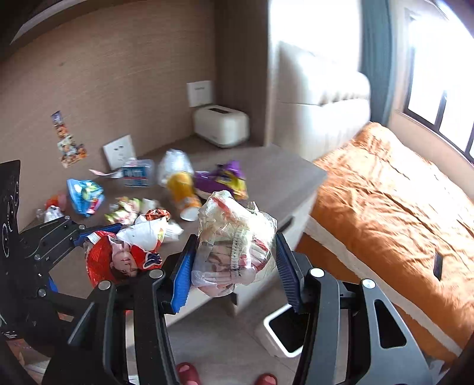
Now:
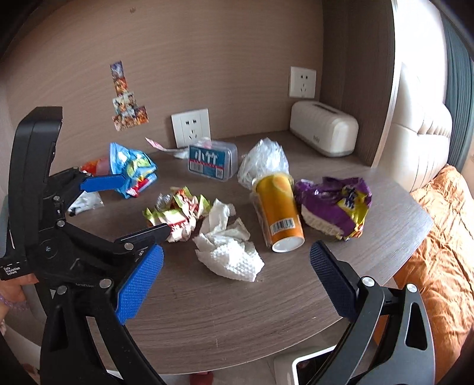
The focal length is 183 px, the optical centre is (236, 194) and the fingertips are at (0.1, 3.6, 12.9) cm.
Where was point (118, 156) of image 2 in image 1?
[75, 188]
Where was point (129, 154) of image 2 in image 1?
[82, 184]
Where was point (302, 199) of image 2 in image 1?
[196, 184]
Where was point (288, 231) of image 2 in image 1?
[189, 205]
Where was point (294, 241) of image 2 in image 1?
[195, 211]
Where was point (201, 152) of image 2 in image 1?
[130, 170]
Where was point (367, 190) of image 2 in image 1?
[234, 167]
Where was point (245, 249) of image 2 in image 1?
[169, 223]
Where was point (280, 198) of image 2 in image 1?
[182, 187]
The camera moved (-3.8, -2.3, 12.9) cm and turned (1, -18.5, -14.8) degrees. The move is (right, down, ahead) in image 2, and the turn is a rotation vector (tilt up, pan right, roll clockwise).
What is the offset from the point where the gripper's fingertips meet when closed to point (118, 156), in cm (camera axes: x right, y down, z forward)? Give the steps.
Match in image 1: (75, 188)
Lens distortion: too large to triangulate
Depth by eye ≈ 25.3 cm
Right of the camera ≈ -19.6 cm
Down from the camera ≈ -6.4 cm
Offset = (right, down, depth) − fingertips = (-19.6, -6.4, 25.3) − (0.1, 3.6, 12.9) = (-19.7, -10.0, 12.4) cm
Would closing now pinch that exact spot? no
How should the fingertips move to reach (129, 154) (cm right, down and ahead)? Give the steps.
Match in image 1: (82, 184)
Lens distortion: too large to triangulate
Depth by eye ≈ 26.9 cm
Right of the camera ≈ -18.4 cm
Down from the camera ≈ -6.9 cm
Offset = (right, down, depth) − fingertips = (-18.4, -6.9, 26.9) − (0.1, 3.6, 12.9) = (-18.5, -10.5, 14.0) cm
Would closing now pinch that exact spot? no
